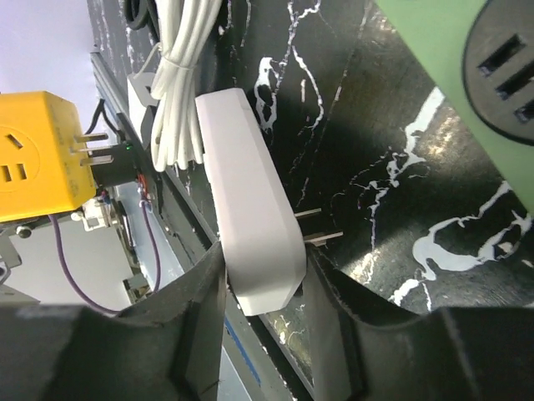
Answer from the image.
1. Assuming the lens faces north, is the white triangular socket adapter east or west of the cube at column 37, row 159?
East
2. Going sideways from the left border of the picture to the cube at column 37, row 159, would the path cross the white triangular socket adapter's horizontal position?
No
